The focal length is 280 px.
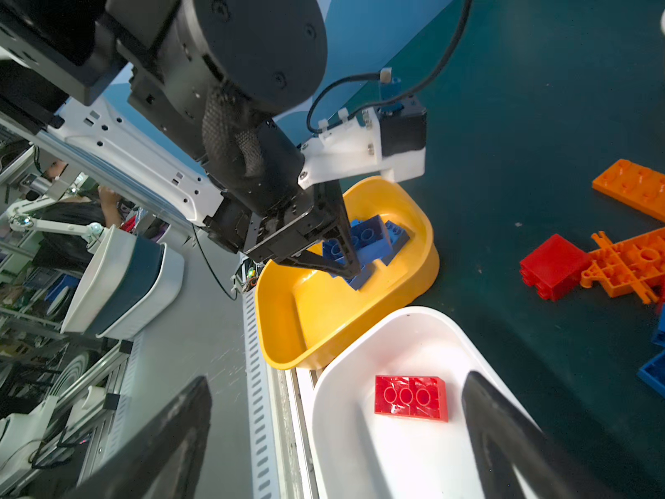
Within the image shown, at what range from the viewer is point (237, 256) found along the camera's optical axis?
0.609 m

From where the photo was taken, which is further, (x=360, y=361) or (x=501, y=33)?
(x=501, y=33)

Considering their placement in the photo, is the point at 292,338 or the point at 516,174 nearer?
the point at 516,174

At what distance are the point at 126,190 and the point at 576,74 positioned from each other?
881 mm

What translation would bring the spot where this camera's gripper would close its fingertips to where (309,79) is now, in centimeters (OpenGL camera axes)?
(-0.9, 12.0, -3.2)

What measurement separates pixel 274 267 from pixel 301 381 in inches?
5.98

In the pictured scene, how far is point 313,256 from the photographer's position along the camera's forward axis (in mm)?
246

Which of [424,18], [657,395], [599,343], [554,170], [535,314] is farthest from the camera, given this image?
[424,18]

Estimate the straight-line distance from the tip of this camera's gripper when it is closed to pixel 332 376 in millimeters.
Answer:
199

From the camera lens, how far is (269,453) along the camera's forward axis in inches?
14.01

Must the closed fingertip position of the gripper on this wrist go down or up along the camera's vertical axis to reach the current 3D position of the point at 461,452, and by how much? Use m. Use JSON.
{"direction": "down", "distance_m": 0.115}

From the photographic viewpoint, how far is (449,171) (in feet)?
1.272

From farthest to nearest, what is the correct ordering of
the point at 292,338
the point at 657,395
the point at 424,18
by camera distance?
the point at 424,18 → the point at 292,338 → the point at 657,395

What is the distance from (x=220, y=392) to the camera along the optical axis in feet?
1.484

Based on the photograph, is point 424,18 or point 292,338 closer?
point 292,338

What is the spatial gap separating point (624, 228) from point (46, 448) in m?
1.096

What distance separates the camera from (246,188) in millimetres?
183

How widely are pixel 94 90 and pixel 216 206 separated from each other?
10.88 inches

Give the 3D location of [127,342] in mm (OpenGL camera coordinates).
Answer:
(-512, -216, -711)

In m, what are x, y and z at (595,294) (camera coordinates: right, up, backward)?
(0.224, -0.035, -0.243)

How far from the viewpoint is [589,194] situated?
27.8 centimetres

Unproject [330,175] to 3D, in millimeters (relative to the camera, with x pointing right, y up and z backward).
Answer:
(-1, 48, -188)

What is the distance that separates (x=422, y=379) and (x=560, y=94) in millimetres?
365

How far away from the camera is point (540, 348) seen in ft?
0.820

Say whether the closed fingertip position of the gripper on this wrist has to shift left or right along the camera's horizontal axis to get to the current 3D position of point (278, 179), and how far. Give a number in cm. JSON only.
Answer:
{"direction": "left", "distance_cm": 3.4}

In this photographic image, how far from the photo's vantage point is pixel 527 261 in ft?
0.837

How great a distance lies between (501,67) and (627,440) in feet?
1.464
